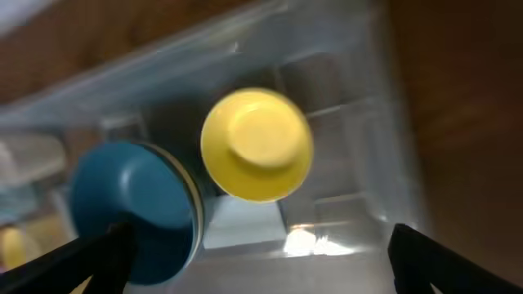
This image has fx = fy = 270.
From the wrist camera view, how far is the yellow bowl seen at <257, 146> from the fingertips? Tell me briefly. My estimate: 23.3 centimeters.
distance from camera to the blue bowl seen at <134, 203>? Tell me briefly. Depth: 36.5 centimeters.
Is the blue bowl seen at <134, 203> left or right of the robot hand? Tell me briefly. Should be left.
